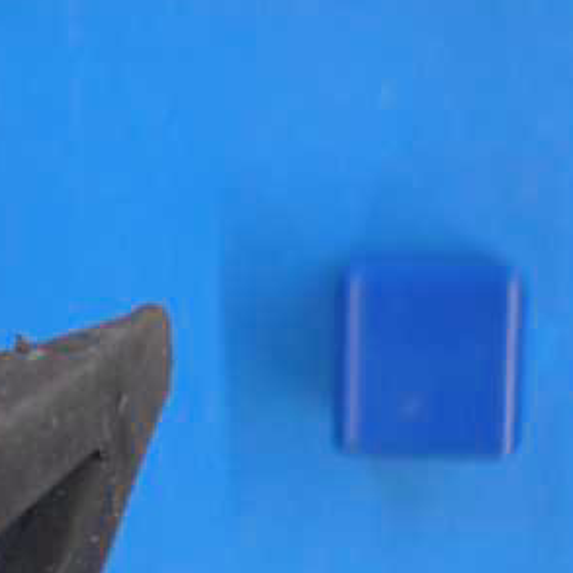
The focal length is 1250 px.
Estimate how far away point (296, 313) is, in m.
0.30
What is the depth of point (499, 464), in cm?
30.5
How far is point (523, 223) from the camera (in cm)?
29.9
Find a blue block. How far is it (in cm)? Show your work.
Location: (431, 356)
Opposite edges: (334, 353), (520, 357)
Apparent size = sqrt((520 - 334)^2 + (357 - 353)^2) = 186 px
Real size: about 4.0 cm
Depth = focal length * real size / apparent size = 1250 * 4.0 / 186 = 26.9 cm
